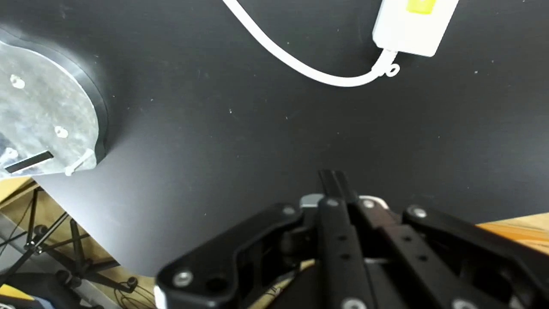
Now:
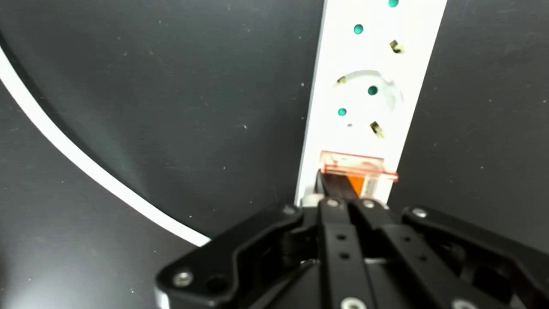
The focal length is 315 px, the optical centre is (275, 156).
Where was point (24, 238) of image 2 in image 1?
[153, 62]
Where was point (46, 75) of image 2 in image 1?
out of view
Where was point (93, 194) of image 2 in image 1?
[214, 22]
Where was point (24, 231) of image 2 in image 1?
[154, 55]
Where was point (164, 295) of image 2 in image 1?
on the gripper
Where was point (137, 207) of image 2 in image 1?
[250, 31]
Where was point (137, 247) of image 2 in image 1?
[241, 71]
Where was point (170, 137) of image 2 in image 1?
out of view
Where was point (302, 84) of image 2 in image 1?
out of view
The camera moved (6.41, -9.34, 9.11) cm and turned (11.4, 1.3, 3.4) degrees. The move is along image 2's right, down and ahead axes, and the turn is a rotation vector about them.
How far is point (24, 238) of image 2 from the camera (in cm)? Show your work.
Same point in image 1: (153, 62)
Lens distortion: small
With the camera's turn undone = (153, 62) rotated by (-11.4, -1.3, -3.4) degrees = (146, 134)
Disparity in x = 146 - 24 = 122 px
Pixels from centre = 146 - 275 = -129 px
Depth = (focal length * move right - pixels from centre * move ahead) / disparity = (315 * 6.41 - (-129) * 9.11) / 122 = (2019.15 - (-1175.19)) / 122 = 3194.34 / 122 = 26.2 cm
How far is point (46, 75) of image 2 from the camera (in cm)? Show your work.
Same point in image 1: out of view, so can't triangulate
Depth ≈ 20.2 cm
